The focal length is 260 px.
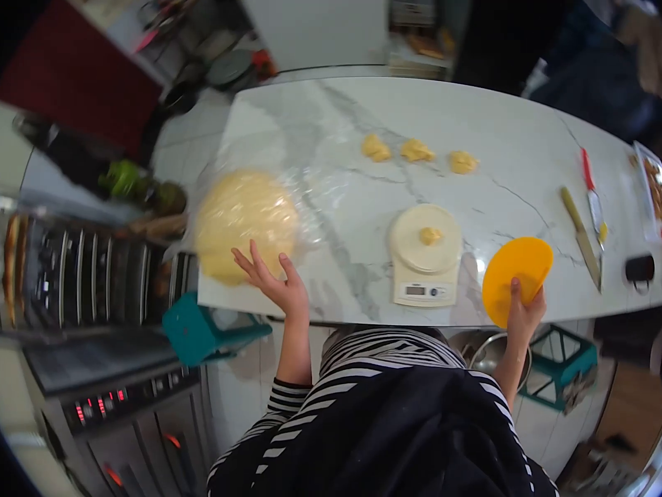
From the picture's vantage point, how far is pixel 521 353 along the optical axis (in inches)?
11.02

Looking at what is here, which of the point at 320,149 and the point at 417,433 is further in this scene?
the point at 320,149

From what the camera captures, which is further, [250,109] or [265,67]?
[265,67]

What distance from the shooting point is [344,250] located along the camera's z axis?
499 millimetres

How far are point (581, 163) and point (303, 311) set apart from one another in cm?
79.2

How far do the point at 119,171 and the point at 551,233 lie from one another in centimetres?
205.0

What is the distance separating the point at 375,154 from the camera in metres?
0.50

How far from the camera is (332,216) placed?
0.51m

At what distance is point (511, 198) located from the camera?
17.78 inches

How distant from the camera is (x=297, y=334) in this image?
1.302ft

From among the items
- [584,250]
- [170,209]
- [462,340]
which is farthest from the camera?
[170,209]

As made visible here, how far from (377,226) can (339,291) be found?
0.15m

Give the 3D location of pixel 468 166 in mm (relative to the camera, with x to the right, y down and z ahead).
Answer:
(281, -173, 455)

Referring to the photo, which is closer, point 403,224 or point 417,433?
point 417,433

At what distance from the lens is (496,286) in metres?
0.35

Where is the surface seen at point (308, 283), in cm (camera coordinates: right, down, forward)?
(-4.5, 7.0, 50.8)

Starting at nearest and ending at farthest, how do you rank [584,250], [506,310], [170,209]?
[506,310] < [584,250] < [170,209]

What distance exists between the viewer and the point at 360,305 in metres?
0.48

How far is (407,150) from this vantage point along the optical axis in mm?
487

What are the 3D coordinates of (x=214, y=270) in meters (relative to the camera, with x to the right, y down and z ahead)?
(-0.244, 0.045, 0.492)

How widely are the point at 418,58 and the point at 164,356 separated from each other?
6.775 ft

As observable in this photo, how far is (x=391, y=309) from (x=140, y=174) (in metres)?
1.73

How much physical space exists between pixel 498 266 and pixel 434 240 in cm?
12.3
